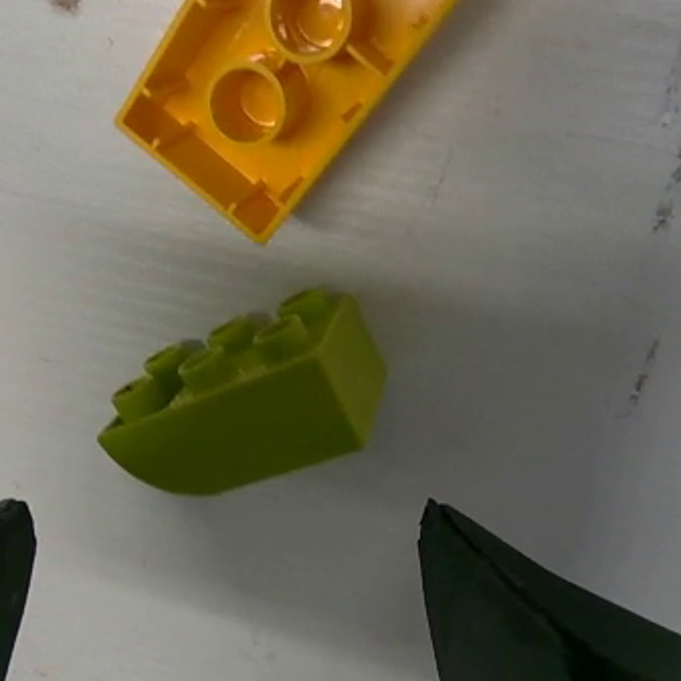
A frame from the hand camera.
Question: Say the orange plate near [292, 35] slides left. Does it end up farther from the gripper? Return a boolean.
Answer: false

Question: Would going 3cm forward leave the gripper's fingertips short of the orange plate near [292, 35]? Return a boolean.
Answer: true

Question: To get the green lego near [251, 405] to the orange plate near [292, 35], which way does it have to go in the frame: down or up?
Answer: up

